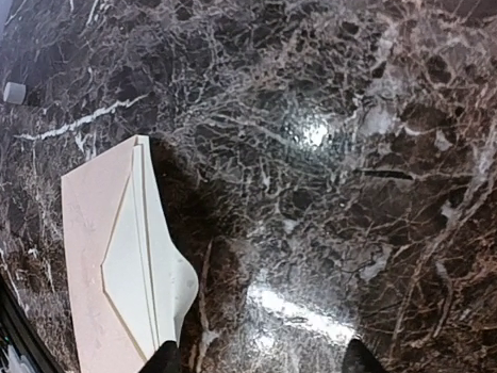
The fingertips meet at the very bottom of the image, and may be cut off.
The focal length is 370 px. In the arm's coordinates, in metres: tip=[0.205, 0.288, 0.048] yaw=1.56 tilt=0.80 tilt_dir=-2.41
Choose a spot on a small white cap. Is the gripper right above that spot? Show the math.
Small white cap: pixel (13, 94)
Spot straight below the gripper: (326, 321)
Gap right in the image ~ -0.365 m
Gap up in the image ~ 0.169 m
Image right, in the arm's axes = (cos(yaw), sin(yaw)) = (cos(1.56), sin(1.56)) = (0.011, 1.000)
Image up, in the arm's axes = (-sin(yaw), cos(yaw)) = (-1.000, 0.011)
Move = gap right * image right + gap up * image up = -0.365 * (0.011, 1.000) + 0.169 * (-1.000, 0.011) = (-0.173, -0.363) m
Goal = tip + move = (0.205, 0.288) + (-0.173, -0.363) = (0.032, -0.075) m
Distance to move = sqrt((-0.173)**2 + (-0.363)**2) = 0.402 m
Lined up (within 0.02 m)? 0.402 >= 0.02, so no
